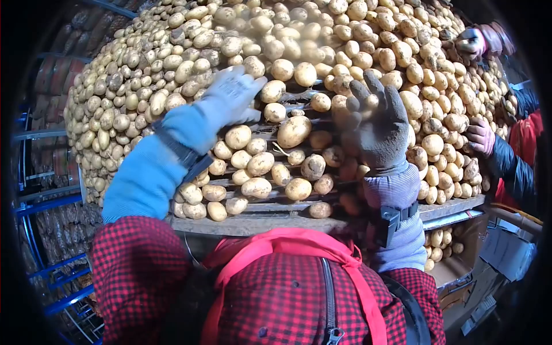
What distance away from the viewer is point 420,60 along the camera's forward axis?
26.6cm

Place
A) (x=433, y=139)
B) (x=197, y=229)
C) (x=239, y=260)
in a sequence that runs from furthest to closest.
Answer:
1. (x=197, y=229)
2. (x=433, y=139)
3. (x=239, y=260)

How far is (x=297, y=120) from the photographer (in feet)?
1.063

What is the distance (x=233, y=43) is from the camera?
0.307 m

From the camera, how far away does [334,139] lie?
337 mm

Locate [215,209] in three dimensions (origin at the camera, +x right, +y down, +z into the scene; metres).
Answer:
(-0.145, 0.074, 0.377)

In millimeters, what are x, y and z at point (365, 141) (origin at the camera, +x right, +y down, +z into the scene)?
(137, -55, 253)

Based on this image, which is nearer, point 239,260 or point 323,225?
point 239,260

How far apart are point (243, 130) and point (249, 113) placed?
0.138 ft

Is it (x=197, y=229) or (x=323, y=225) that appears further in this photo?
(x=197, y=229)

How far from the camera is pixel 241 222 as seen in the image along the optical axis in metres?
0.373

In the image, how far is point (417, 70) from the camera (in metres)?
0.231

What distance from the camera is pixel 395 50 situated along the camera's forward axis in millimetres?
243

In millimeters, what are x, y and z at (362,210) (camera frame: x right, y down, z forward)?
(173, 72, 334)

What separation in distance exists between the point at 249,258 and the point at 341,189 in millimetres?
261

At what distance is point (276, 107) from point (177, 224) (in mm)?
374

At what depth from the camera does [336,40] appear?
30.1cm

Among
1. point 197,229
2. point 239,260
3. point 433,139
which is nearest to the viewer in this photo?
point 239,260

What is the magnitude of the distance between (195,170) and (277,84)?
0.763 ft

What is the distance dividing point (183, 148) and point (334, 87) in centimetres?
29.7

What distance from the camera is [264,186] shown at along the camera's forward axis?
1.183 ft

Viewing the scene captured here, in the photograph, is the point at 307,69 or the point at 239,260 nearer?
the point at 239,260

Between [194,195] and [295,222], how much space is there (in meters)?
0.231
